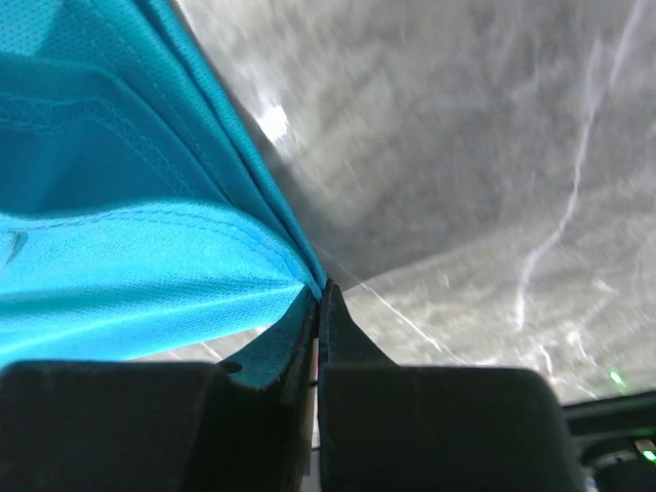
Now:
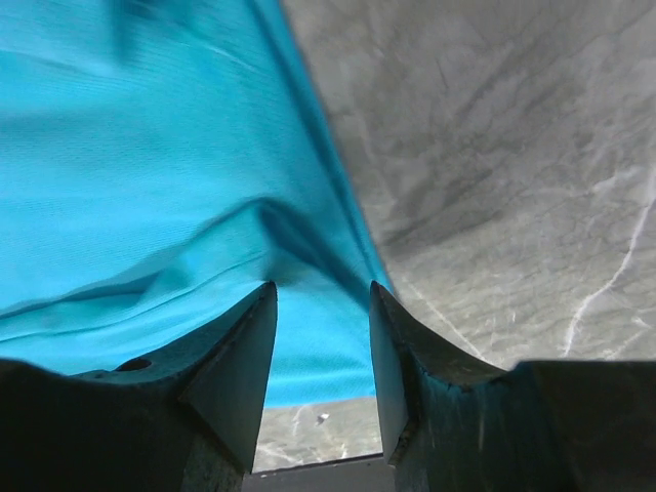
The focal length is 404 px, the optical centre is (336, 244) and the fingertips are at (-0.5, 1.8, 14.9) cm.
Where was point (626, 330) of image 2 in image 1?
[588, 297]
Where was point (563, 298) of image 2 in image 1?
[502, 256]
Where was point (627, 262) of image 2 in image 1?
[574, 205]
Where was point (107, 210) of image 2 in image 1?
out of view
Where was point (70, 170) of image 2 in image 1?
out of view
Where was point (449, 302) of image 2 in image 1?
[367, 266]
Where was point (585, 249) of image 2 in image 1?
[517, 186]
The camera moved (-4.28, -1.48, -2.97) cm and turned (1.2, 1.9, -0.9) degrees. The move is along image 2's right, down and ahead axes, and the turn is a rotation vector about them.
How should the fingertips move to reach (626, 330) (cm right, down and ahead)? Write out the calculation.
Match in image 1: (588, 297)
Lens distortion: small
With the camera's turn undone = (588, 297) rotated by (-1.2, -1.9, 0.9) degrees = (570, 308)
Parallax in x = 570 − 626 = -56 px
Pixels from centre = 570 − 336 = 234 px
Depth = (focal length × move right − pixels from centre × move ahead) ÷ parallax = (404 × (-4.28) − 234 × (-2.97)) ÷ (-56) = (-1729.12 − (-694.98)) ÷ (-56) = -1034.14 ÷ (-56) = 18.5 cm
Right of the camera ≈ 13.5 cm
Down from the camera ≈ 4.0 cm
From the fingertips = (right, down, depth) − fingertips = (13.5, 4.0, 18.5) − (-0.5, 1.8, 14.9) = (14.0, 2.2, 3.6) cm
Between the fingers? no
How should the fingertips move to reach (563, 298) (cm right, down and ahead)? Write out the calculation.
Match in image 1: (502, 256)
Lens distortion: small
With the camera's turn undone = (502, 256) rotated by (-1.2, -1.9, 0.9) degrees = (486, 267)
Parallax in x = 486 − 563 = -77 px
Pixels from centre = 486 − 336 = 150 px
Depth = (focal length × move right − pixels from centre × move ahead) ÷ parallax = (404 × (-4.28) − 150 × (-2.97)) ÷ (-77) = (-1729.12 − (-445.5)) ÷ (-77) = -1283.62 ÷ (-77) = 16.7 cm
Right of the camera = (x − centre x) × depth ÷ focal length = (563 − 336) × 16.7 ÷ 404 = 9.4 cm
Down from the camera = (y − centre y) × depth ÷ focal length = (298 − 244) × 16.7 ÷ 404 = 2.2 cm
From the fingertips = (right, down, depth) − fingertips = (9.4, 2.2, 16.7) − (-0.5, 1.8, 14.9) = (9.9, 0.4, 1.8) cm
Between the fingers? no
